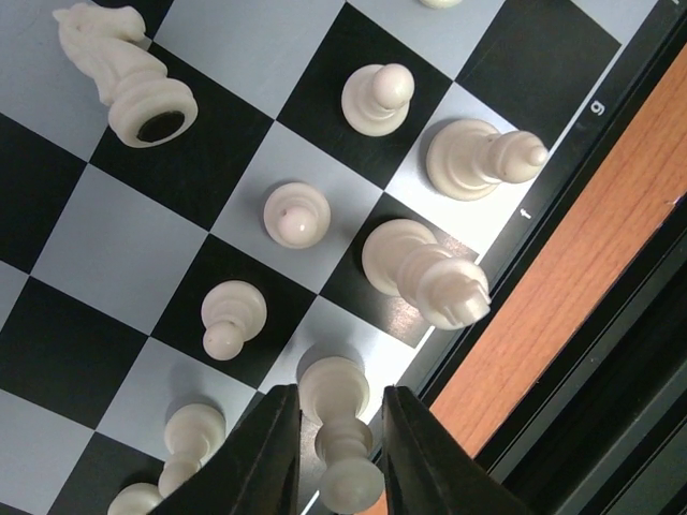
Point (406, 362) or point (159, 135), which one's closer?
point (159, 135)
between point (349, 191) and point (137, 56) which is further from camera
point (349, 191)
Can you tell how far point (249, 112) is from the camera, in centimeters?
approximately 9.8 cm
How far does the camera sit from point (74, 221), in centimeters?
approximately 10.0 cm
